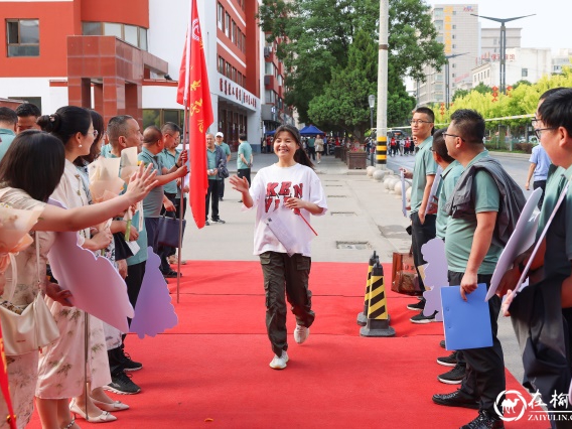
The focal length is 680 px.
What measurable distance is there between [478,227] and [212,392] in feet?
7.01

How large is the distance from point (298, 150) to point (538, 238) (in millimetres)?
2910

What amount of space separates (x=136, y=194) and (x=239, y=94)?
41.8 metres

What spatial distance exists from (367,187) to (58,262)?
1988 cm

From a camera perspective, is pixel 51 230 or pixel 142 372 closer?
pixel 51 230

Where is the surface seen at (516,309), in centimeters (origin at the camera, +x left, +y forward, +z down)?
(-102, 304, 42)

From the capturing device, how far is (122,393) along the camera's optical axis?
15.4 feet

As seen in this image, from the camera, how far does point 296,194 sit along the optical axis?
538cm

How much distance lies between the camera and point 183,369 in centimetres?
520

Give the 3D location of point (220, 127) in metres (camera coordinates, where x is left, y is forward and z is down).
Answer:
(4.06, 41.83, -5.36)

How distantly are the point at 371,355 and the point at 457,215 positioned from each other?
1836 millimetres

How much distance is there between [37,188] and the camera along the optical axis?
10.3ft

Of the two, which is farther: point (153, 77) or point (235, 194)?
point (153, 77)

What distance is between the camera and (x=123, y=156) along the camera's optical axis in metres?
4.73

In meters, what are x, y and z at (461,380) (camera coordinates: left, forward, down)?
(-1.24, 4.85, 1.17)

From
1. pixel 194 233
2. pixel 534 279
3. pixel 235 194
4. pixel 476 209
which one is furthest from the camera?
pixel 235 194

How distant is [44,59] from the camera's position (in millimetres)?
29165

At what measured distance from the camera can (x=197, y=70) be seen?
6.50 meters

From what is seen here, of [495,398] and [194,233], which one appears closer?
[495,398]

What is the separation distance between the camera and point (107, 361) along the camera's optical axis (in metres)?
4.04

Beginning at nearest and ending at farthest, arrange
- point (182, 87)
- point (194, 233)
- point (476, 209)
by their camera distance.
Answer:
point (476, 209) < point (182, 87) < point (194, 233)

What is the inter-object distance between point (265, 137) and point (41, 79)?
30998mm

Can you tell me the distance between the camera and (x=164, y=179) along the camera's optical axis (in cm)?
491
